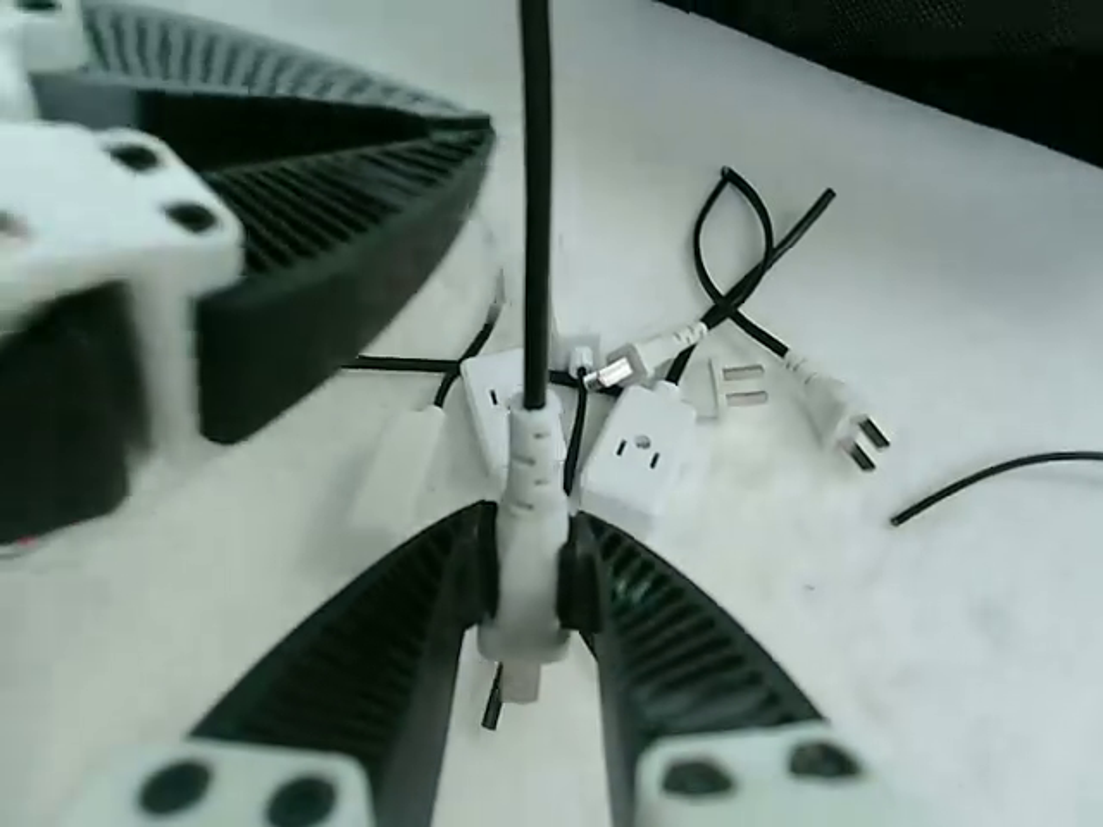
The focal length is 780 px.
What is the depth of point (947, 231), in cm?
36.4
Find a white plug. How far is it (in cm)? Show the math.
Position in the image: (641, 455)
Opposite edges: (600, 434), (682, 474)
Span in the image = sqrt((682 - 600)**2 + (474 - 434)**2) = 91 px
Physical span ~ 3.1 cm
Depth = focal length * physical span / span in the image = 780 * 3.1 / 91 = 26.6 cm
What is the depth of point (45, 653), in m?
0.253
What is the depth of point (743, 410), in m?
0.306
